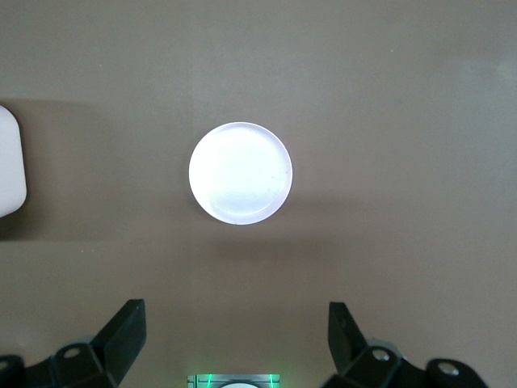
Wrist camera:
[request] how far left right up down to get on the round white plate near (239, 169)
[reply] 2.4 centimetres left, 5.9 centimetres up
[request] From this vantage point, how far off is the round white plate near (239, 169)?
[reply] roughly 57.6 centimetres
